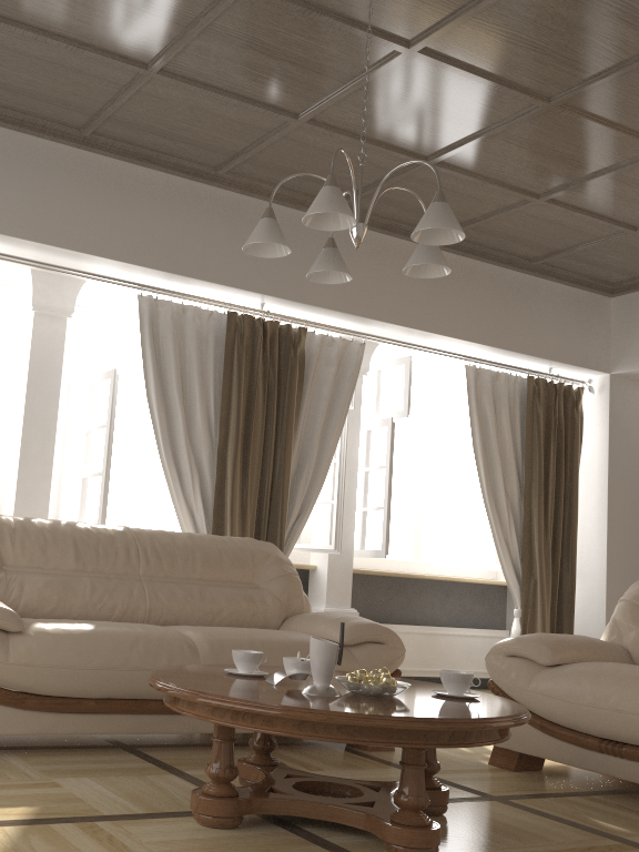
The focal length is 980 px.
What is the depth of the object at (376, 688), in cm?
297.9
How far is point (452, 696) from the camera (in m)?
3.09
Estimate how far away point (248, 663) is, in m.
3.23
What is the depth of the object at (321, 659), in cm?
289.7
